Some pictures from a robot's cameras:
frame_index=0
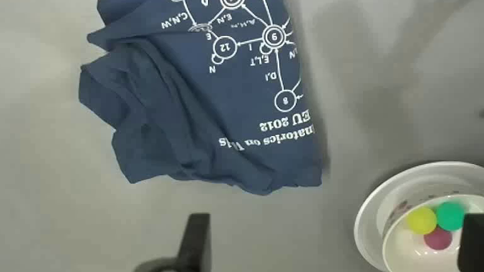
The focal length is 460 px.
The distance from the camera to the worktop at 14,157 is 67cm.
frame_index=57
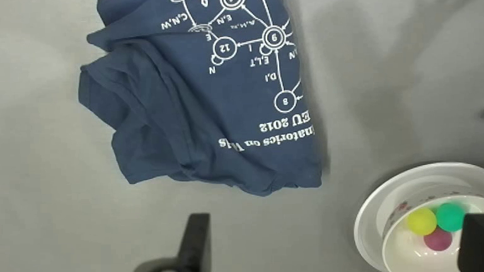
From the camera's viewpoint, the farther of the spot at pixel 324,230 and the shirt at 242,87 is the spot at pixel 324,230.
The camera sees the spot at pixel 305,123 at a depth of 58cm.
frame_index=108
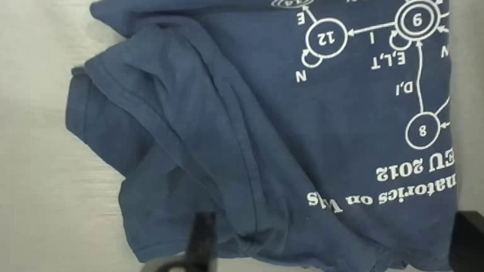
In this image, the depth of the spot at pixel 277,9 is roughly 32cm.
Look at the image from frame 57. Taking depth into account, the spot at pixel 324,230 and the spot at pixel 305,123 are 21cm apart.
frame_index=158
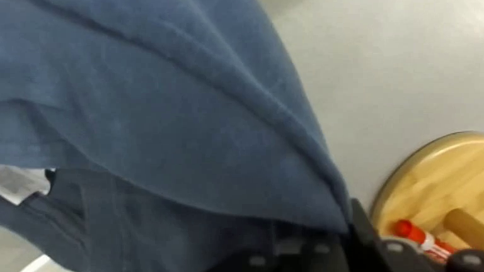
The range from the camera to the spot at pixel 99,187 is 19cm.
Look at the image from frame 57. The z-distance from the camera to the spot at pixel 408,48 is 57cm.
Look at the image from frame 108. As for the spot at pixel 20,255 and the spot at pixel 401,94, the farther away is the spot at pixel 20,255.
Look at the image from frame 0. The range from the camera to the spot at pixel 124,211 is 71cm.
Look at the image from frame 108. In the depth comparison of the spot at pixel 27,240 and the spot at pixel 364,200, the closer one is the spot at pixel 364,200.
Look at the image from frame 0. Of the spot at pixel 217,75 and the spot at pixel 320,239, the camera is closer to the spot at pixel 217,75.
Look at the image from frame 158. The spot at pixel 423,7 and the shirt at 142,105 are 27cm apart.
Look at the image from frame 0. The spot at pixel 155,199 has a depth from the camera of 70cm.
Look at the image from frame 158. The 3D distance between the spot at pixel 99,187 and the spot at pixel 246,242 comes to 7cm.
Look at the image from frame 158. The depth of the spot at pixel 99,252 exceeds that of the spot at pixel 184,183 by 3cm.
